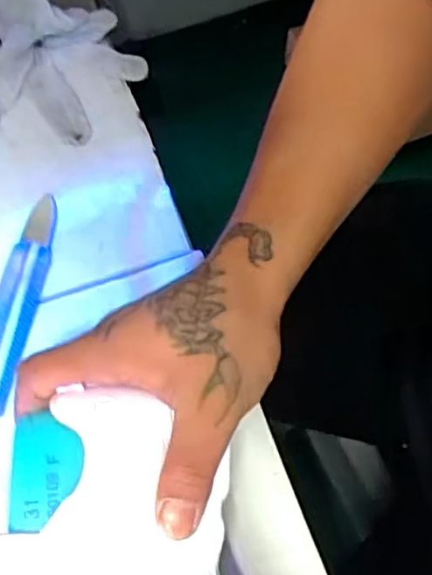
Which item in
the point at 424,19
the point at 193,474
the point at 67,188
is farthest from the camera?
the point at 67,188

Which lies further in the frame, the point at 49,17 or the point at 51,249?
the point at 49,17

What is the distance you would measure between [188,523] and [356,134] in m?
0.214

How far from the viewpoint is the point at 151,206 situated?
461 millimetres

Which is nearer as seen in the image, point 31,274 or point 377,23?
point 377,23

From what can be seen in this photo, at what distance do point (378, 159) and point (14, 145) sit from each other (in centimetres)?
27.1

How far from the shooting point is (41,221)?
0.447m

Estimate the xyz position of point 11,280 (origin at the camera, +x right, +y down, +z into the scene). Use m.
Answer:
(-0.132, -0.004, 0.423)

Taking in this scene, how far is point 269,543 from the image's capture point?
0.369m

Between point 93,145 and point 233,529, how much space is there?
0.285 metres

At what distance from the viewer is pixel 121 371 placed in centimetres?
31.1

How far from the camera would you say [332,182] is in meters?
0.347

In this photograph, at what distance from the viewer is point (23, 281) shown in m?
0.418

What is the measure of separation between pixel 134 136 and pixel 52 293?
0.447 feet

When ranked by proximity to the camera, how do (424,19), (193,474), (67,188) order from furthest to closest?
1. (67,188)
2. (424,19)
3. (193,474)

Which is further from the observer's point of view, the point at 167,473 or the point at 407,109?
the point at 407,109

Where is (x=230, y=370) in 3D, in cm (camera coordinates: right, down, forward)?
(0.7, 3.9, 29.9)

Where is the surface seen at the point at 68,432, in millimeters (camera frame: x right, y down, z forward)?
(-71, 70, 311)

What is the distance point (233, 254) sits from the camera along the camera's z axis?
12.78 inches

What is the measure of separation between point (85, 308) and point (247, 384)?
0.165 metres

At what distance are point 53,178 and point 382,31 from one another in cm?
25.1

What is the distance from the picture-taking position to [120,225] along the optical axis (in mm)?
454

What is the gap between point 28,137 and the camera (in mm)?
485
